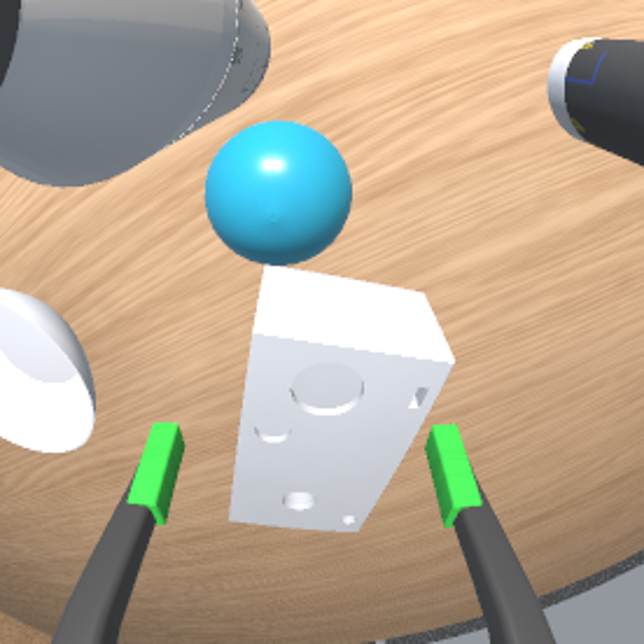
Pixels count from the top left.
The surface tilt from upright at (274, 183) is 67 degrees.
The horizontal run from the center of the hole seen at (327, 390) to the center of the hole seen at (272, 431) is 4 centimeters.
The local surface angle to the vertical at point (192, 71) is 31 degrees.
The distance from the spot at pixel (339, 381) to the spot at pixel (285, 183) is 9 centimeters.
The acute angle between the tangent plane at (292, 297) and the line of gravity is 0 degrees.
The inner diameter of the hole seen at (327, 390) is 3 centimeters.
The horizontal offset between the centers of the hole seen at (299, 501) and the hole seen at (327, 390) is 9 centimeters.
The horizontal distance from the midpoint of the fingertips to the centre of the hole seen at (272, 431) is 4 centimeters.
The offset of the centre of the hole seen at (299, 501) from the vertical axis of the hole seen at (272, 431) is 6 centimeters.
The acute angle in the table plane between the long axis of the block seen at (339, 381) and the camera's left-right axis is 78 degrees.
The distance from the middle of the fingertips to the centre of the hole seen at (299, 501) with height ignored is 10 centimeters.
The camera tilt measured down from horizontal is 56 degrees.
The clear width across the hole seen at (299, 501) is 2 centimeters.
